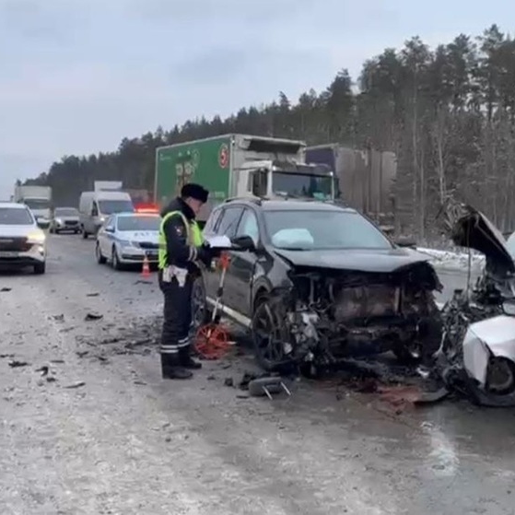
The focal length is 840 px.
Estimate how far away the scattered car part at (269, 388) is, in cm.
759.8
